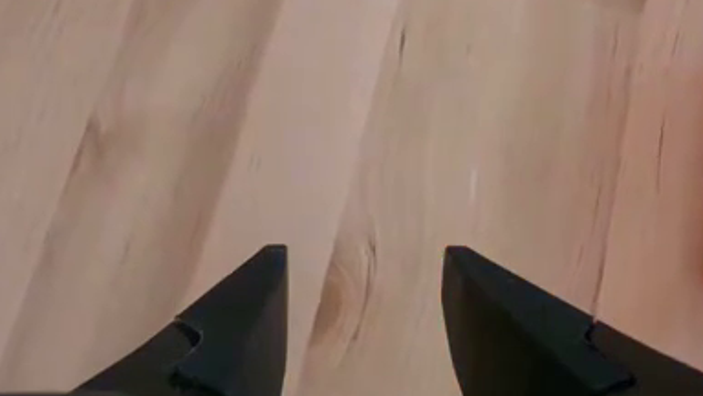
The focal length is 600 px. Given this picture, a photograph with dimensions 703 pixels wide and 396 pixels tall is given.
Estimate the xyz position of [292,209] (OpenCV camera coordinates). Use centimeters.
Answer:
(-2.0, 0.4, 20.0)

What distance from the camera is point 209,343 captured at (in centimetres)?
6.9

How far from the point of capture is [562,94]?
22.0cm

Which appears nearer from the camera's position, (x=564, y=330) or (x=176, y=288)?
(x=564, y=330)

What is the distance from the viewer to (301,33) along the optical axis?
0.692 ft

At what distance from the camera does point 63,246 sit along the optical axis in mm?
188

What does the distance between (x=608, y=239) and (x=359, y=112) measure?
0.097m

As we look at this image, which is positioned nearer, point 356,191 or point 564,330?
point 564,330

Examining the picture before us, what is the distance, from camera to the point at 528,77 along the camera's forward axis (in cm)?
21.9

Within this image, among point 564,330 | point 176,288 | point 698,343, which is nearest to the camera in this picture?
point 564,330

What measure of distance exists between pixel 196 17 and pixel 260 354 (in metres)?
0.161

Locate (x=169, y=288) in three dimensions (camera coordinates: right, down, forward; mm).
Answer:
(-59, 29, 190)

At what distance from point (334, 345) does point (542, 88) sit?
117 mm

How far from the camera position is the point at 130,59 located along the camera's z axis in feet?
0.660

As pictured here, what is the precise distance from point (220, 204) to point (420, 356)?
0.269 feet

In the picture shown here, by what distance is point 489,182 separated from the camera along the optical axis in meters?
0.211

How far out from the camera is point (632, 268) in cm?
21.3

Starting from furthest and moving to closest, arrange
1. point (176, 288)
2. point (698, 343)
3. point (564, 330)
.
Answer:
1. point (698, 343)
2. point (176, 288)
3. point (564, 330)

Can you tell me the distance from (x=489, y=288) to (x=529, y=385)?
0.053 ft

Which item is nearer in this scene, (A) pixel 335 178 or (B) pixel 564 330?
(B) pixel 564 330

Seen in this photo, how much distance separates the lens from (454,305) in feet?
0.329

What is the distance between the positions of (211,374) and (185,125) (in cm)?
15.0

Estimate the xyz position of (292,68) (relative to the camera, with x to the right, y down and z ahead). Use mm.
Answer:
(-21, -46, 208)
